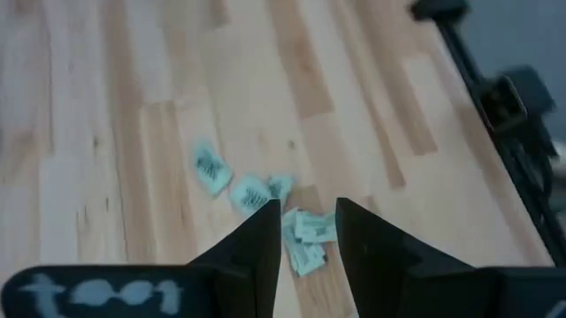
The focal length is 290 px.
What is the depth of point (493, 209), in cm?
27.9
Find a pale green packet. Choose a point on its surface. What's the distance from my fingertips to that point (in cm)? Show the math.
Where the fingertips would meet: at (311, 211), depth ≈ 11.0 cm
Pale green packet: at (215, 173), depth ≈ 31.3 cm
Ahead = object depth − fingertip depth = 31.3 − 11.0 = 20.3 cm
Right of the fingertips ≈ -8.6 cm
Down from the fingertips ≈ -0.6 cm
Straight-line distance = √(ahead² + right² + down²) = √(20.3² + (-8.6)² + (-0.6)²) = 22.1 cm
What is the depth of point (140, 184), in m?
0.321
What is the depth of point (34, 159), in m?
0.343
